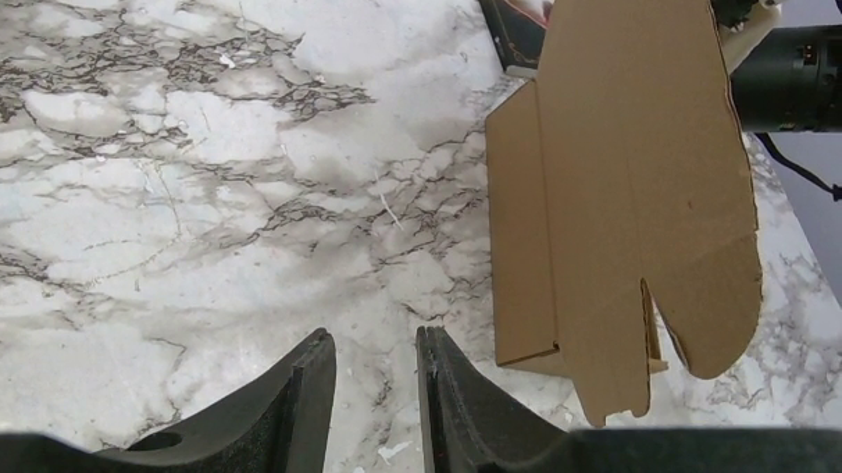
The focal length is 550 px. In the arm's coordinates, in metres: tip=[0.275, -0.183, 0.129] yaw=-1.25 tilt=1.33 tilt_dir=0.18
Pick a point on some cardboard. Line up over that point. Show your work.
Cardboard: pixel (617, 166)
Where the gripper would land: (252, 408)
Gap right in the image: about 0.110 m
Gap up in the image: about 0.091 m
Image right, in the arm's axes = (cos(yaw), sin(yaw)) = (cos(-1.25), sin(-1.25)) = (0.315, -0.949)
Image up, in the arm's axes = (-sin(yaw), cos(yaw)) = (0.949, 0.315)
Move = gap right * image right + gap up * image up = 0.110 * (0.315, -0.949) + 0.091 * (0.949, 0.315) = (0.121, -0.076) m
New position = tip + move = (0.275, -0.183) + (0.121, -0.076) = (0.396, -0.259) m
Length of the move = sqrt(0.121^2 + (-0.076)^2) = 0.143 m
Lined up to begin with (within 0.02 m)? 0.143 >= 0.02, so no
